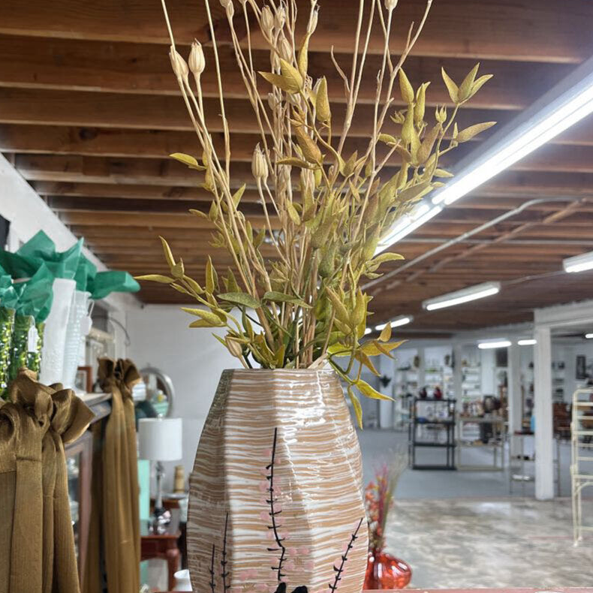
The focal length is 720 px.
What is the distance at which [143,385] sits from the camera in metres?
6.83

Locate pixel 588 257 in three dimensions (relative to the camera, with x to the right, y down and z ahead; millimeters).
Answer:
(2502, -329, 6287)

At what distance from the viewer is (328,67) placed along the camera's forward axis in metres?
2.96

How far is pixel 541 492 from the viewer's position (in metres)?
11.5

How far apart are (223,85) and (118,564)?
1.81 metres

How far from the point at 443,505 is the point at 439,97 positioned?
28.5 ft

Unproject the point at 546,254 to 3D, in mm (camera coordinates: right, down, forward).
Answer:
(2409, -400, 7076)

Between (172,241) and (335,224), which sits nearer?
(335,224)

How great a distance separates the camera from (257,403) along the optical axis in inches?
32.3

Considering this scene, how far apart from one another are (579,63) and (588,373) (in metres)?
17.8

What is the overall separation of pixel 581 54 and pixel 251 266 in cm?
219

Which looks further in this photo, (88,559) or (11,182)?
(11,182)

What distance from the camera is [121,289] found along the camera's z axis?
1.87 metres

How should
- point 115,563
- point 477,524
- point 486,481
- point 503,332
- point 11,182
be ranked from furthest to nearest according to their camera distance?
point 503,332
point 486,481
point 477,524
point 11,182
point 115,563

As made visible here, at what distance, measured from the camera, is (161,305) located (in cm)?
994

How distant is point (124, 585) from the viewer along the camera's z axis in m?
2.05

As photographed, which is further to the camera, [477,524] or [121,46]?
[477,524]

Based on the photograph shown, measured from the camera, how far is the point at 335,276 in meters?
0.89

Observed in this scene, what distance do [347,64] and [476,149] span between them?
921mm

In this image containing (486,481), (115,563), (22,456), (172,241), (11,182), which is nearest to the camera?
(22,456)

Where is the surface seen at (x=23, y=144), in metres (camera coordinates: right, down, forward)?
(-1.32, -0.73, 3.45)

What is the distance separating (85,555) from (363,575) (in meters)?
1.41

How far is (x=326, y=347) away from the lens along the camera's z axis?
89 cm
